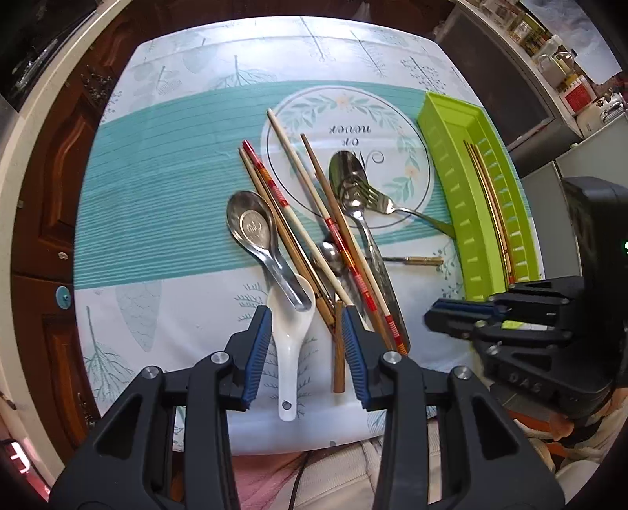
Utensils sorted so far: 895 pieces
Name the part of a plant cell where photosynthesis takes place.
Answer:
the chloroplast
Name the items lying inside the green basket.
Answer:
a pair of chopsticks
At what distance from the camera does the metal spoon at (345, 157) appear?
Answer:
I'd say 215 millimeters.
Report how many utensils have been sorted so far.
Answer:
895 pieces
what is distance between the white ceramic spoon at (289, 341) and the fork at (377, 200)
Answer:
Just about 158 millimeters.
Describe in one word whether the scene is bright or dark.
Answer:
bright
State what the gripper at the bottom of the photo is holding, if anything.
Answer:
nothing
